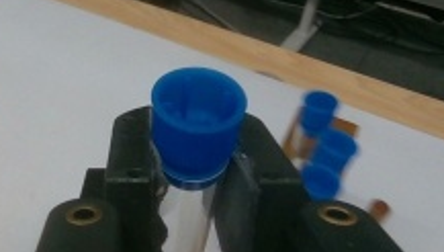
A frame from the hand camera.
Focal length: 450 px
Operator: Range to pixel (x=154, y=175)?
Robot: 8.0 centimeters
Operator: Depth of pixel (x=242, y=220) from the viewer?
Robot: 8.3 centimeters
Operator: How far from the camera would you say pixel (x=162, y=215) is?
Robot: 9.1 centimeters
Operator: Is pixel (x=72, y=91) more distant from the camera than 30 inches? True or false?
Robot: false
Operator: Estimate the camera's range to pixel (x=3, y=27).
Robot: 45.5 centimeters
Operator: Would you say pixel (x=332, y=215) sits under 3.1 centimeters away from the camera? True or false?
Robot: false
